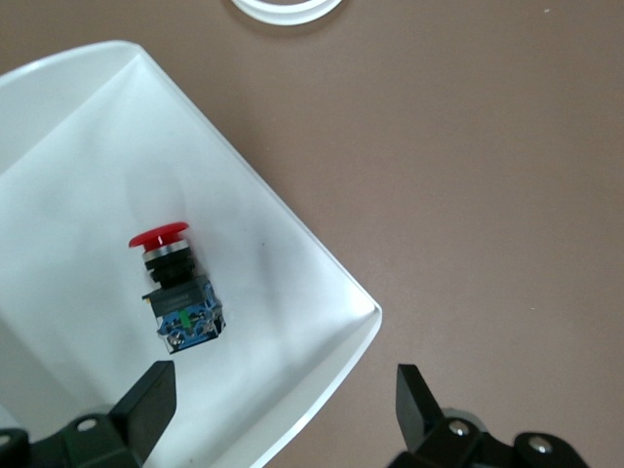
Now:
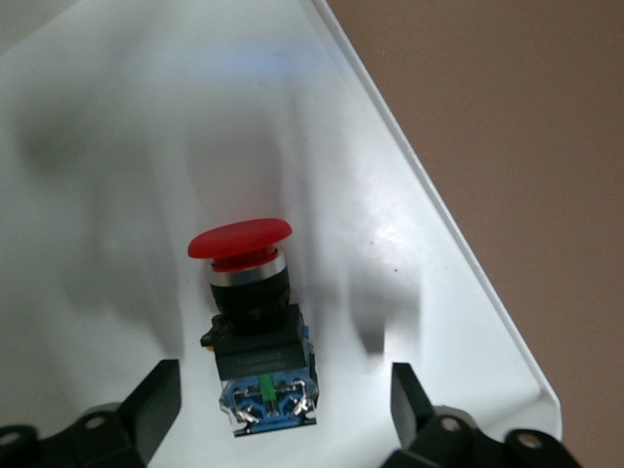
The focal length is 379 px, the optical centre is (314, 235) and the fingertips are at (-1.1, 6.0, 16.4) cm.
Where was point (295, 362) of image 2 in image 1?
[197, 298]
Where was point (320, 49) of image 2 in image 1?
[194, 127]
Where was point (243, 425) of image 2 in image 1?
[173, 348]
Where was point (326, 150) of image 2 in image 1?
[208, 180]
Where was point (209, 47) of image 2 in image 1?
[132, 136]
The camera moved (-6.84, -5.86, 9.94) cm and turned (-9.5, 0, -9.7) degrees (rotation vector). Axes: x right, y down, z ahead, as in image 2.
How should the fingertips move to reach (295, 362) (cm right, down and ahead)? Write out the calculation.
Match in image 1: (197, 298)
Lens distortion: small
Without the rotation = (197, 298) rotated by (9.5, 0, 9.7) degrees = (195, 215)
Shift in y = 215 - 362 = -147 px
Pixels from centre = 215 - 235 = -20 px
Depth = (focal length × move down - pixels from centre × move ahead) / shift = (379 × (-5.86) - (-20) × 9.94) / (-147) = (-2220.94 - (-198.8)) / (-147) = -2022.14 / (-147) = 13.8 cm
Right of the camera = (x - centre x) × depth / focal length = (295 - 314) × 13.8 / 379 = -0.7 cm
Down from the camera = (y - centre y) × depth / focal length = (362 - 235) × 13.8 / 379 = 4.6 cm
Offset = (right, down, depth) - fingertips = (-0.7, 4.6, 13.8) - (-1.1, 6.0, 16.4) = (0.4, -1.4, -2.6) cm
Between the fingers? maybe
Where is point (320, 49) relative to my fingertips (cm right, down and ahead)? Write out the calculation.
Match in image 1: (194, 127)
Lens distortion: small
Without the rotation = (194, 127) rotated by (9.5, 0, 9.7) degrees = (213, 35)
Shift in x = 213 - 320 = -107 px
Pixels from centre = 213 - 314 = -101 px
Depth = (focal length × move right - pixels from centre × move ahead) / shift = (379 × (-6.84) - (-101) × 9.94) / (-107) = (-2592.36 - (-1003.94)) / (-107) = -1588.42 / (-107) = 14.8 cm
Right of the camera = (x - centre x) × depth / focal length = (320 - 314) × 14.8 / 379 = 0.2 cm
Down from the camera = (y - centre y) × depth / focal length = (49 - 235) × 14.8 / 379 = -7.3 cm
Offset = (right, down, depth) - fingertips = (0.2, -7.3, 14.8) - (-1.1, 6.0, 16.4) = (1.3, -13.3, -1.6) cm
Between the fingers? no
